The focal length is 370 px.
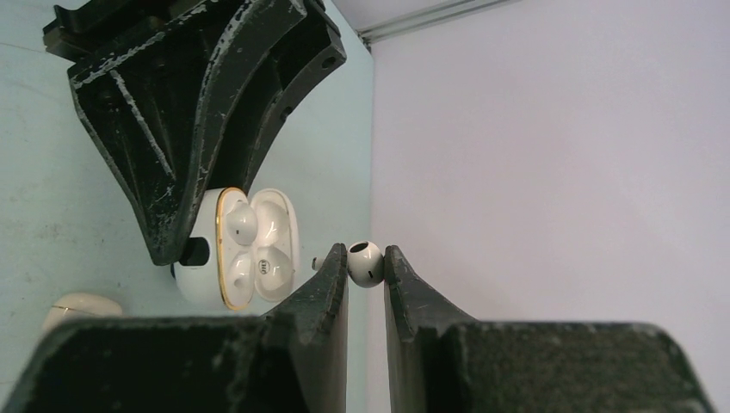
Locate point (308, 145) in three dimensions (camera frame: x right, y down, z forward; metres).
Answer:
(-0.105, -0.107, 0.652)

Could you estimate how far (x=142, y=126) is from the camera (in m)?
0.147

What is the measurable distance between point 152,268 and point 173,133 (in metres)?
0.279

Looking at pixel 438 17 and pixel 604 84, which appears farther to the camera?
pixel 438 17

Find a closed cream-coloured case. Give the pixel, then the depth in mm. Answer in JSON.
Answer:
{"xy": [81, 306], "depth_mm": 297}

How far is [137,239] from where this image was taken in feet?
1.187

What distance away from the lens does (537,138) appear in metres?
0.732

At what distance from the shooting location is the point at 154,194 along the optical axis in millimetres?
154

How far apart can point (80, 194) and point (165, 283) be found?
119mm

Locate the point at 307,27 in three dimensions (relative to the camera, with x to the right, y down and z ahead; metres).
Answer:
(-0.027, -0.079, 0.164)

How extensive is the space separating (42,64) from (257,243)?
11.56 inches

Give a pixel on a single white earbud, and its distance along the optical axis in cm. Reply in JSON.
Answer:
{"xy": [365, 264], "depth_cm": 14.0}

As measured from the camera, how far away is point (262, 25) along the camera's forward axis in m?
0.132

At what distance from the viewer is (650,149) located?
641 millimetres

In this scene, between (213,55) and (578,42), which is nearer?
(213,55)

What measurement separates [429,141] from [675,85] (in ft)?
1.485

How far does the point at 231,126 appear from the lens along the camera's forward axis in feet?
0.573

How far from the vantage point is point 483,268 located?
2.384ft

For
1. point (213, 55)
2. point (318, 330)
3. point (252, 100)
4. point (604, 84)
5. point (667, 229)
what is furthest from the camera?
point (604, 84)
